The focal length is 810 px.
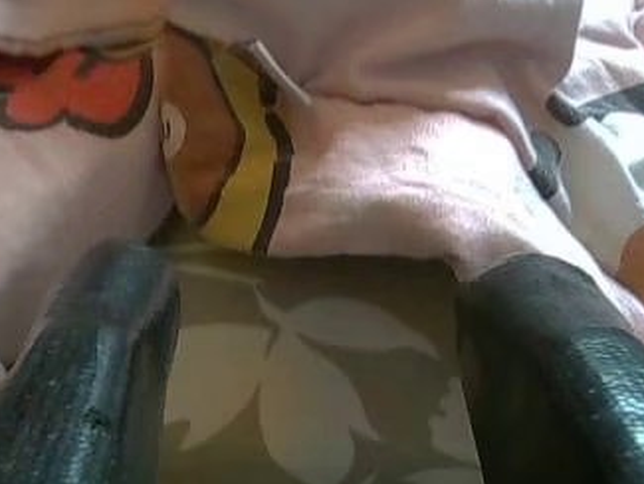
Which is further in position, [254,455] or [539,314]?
[254,455]

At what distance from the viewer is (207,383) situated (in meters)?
0.213

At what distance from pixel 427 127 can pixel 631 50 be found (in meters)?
0.099

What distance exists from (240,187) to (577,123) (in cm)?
9.0

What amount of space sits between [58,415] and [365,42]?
0.468 feet

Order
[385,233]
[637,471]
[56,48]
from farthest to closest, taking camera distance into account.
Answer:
[56,48] > [385,233] > [637,471]

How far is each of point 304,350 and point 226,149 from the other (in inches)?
2.29

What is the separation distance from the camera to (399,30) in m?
0.187

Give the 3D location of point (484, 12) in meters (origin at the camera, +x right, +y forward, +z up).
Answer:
(0.038, 0.192, 0.054)

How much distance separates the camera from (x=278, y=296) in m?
0.210

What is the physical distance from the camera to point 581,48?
246 mm

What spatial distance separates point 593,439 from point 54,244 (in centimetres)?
14.0

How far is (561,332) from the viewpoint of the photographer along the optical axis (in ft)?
0.262

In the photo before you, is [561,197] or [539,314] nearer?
[539,314]

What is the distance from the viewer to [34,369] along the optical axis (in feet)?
0.226

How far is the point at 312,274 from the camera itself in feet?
0.697

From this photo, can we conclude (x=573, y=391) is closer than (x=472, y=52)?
Yes

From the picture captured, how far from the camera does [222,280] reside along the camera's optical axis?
0.685 feet

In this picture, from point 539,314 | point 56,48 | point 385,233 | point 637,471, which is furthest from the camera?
point 56,48

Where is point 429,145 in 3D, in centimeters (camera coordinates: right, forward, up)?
(2.4, 18.3, 2.2)

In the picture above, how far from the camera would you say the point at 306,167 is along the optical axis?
187mm

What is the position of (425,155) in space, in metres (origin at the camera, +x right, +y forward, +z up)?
(0.023, 0.181, 0.019)

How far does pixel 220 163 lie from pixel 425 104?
1.99 inches
